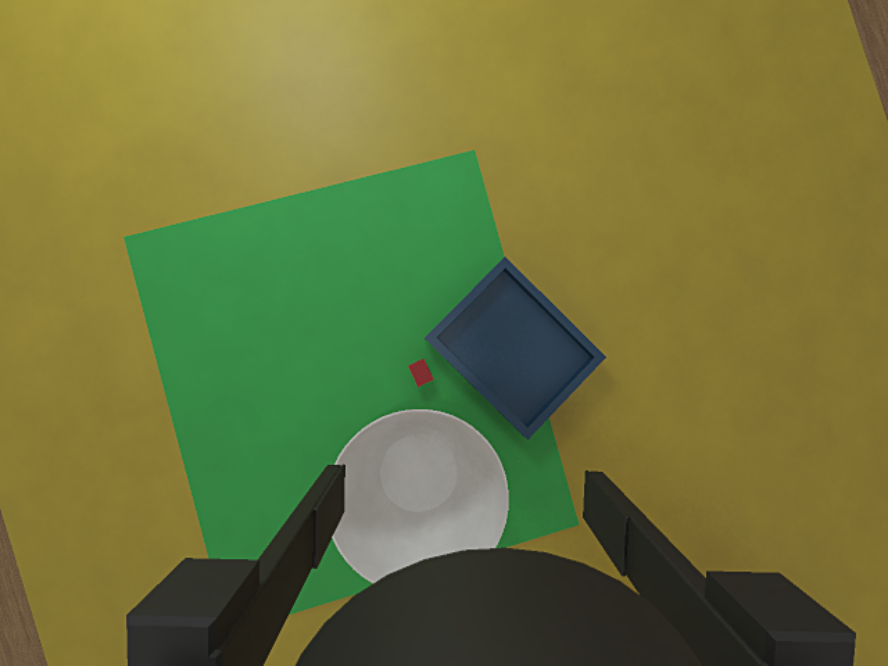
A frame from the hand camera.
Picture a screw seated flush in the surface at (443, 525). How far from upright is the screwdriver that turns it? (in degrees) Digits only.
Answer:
58
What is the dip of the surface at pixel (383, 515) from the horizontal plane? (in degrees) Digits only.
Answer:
58
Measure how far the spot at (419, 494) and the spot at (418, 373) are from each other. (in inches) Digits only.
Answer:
5
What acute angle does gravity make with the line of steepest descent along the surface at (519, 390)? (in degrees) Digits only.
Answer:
90
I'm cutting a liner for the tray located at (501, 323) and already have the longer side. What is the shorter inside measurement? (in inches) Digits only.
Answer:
4
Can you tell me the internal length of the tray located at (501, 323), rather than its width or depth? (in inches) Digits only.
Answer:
5
